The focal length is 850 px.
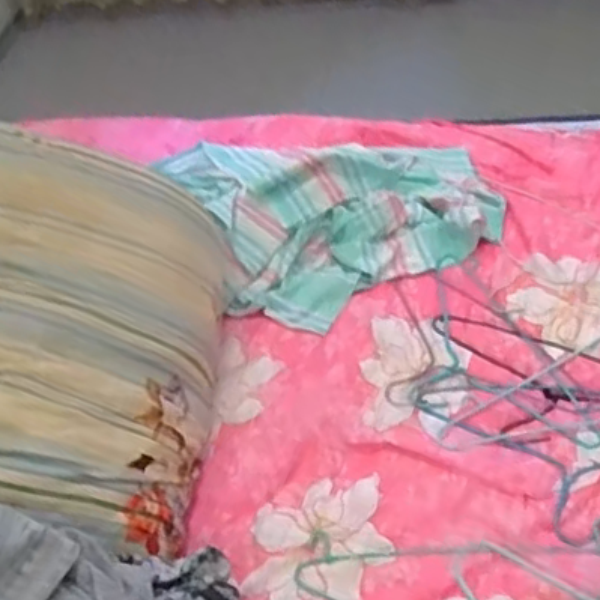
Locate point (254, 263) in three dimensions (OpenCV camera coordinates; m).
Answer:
(-0.072, -0.058, 1.383)

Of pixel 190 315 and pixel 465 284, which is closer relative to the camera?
pixel 190 315

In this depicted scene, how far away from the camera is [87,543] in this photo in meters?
0.936

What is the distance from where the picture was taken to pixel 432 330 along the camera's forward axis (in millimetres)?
1264

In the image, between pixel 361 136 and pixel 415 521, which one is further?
pixel 361 136

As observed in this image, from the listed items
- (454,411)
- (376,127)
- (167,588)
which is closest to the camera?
(167,588)

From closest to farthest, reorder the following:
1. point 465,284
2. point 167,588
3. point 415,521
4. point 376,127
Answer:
point 167,588, point 415,521, point 465,284, point 376,127

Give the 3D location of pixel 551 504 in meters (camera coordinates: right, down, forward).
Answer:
(0.316, 0.257, 1.038)

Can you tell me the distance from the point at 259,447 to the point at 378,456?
0.167 metres

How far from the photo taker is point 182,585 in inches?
38.01

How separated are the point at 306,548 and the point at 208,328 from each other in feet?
1.099

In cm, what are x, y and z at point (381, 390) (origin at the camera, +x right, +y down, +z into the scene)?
(11.7, 13.0, 120.8)

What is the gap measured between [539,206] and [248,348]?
21.17 inches

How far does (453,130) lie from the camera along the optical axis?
62.52 inches

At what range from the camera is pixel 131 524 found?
1000 mm

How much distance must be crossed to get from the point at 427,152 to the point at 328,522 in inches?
29.25

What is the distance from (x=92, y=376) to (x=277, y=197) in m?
0.477

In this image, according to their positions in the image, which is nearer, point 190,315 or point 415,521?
point 415,521

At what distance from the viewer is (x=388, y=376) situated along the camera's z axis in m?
1.220

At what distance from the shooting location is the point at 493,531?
1.021 meters

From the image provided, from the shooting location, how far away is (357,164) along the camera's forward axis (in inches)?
56.20

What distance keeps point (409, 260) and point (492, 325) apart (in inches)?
6.99

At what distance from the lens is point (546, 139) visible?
1569 mm
